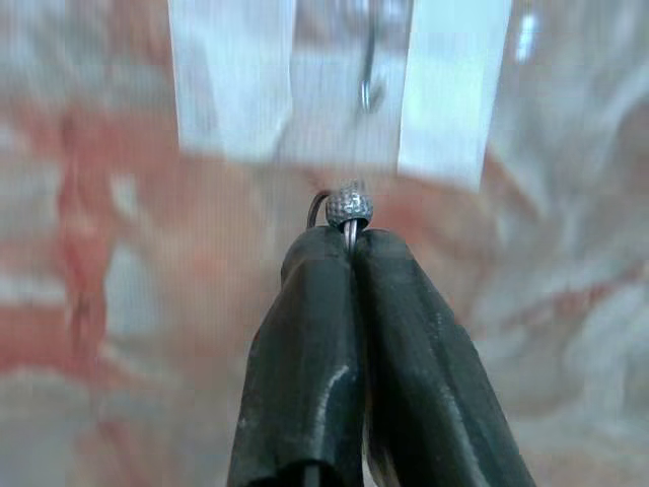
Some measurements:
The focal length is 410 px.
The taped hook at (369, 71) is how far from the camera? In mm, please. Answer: 130 mm
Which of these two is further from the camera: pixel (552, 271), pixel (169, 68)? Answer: pixel (552, 271)
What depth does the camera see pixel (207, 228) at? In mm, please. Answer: 141 mm
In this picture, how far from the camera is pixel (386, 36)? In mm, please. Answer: 127 mm
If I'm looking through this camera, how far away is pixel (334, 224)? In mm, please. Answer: 107 mm
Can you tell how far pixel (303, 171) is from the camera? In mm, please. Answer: 139 mm
